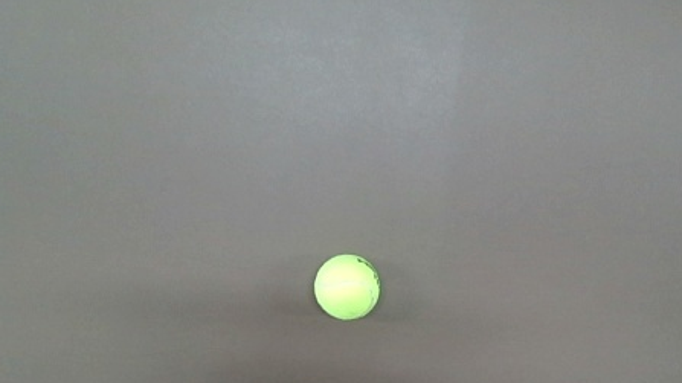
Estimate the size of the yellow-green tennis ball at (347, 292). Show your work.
True span ≈ 6.5 cm
Endpoints: (347, 255), (347, 319)
Span in the image = 319 - 255 = 64 px
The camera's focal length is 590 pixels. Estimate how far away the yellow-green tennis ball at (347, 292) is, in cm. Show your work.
Distance = focal length × true span / span in the image = 590 × 6.5 / 64 = 59.9 cm
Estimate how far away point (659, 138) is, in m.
0.618
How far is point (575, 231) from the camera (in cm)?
63.1
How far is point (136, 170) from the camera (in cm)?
60.3
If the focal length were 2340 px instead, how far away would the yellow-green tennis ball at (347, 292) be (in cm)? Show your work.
Distance = focal length × true span / span in the image = 2340 × 6.5 / 64 = 237.7 cm
